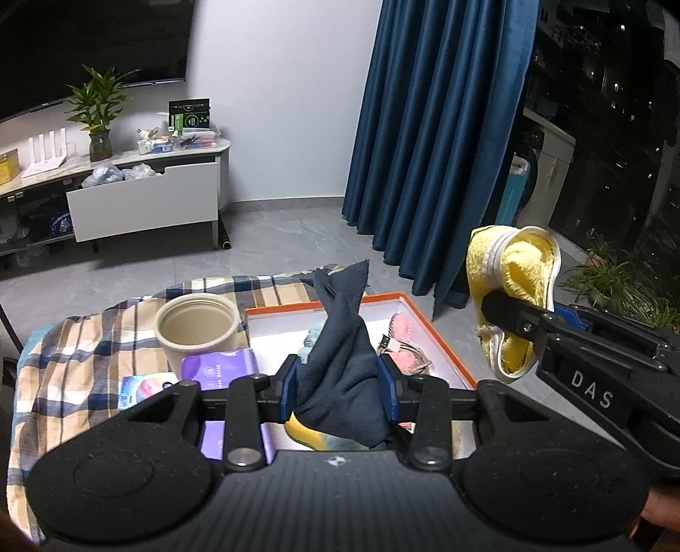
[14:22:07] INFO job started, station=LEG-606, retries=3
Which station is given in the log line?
The station is LEG-606.

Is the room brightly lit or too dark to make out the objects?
Brightly lit

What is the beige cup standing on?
A plaid cloth

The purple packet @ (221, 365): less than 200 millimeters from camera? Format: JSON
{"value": false}

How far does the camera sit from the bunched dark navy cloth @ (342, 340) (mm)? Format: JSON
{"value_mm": 145}

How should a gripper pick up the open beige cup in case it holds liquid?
Grip gently and keep it upright

